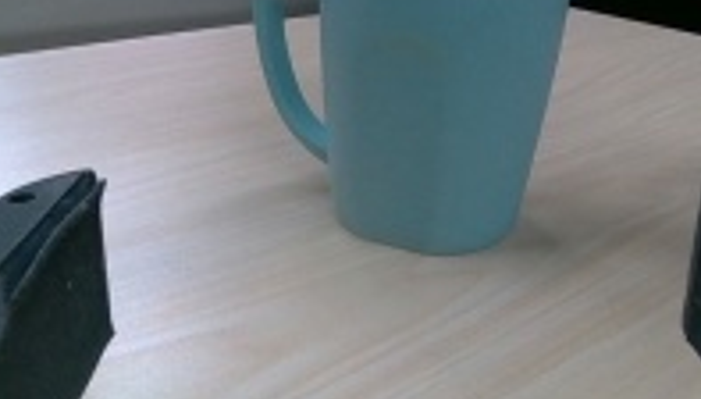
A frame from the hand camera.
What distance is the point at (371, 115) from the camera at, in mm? Estimated at 256 mm.
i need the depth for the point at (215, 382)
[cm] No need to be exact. The camera is 21 cm from the point at (215, 382).
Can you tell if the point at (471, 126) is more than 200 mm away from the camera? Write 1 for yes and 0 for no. 1
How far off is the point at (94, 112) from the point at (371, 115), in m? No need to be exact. Close to 0.20 m.
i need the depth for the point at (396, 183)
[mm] Depth: 265 mm.
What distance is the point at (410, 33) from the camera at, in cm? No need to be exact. 24 cm, roughly.
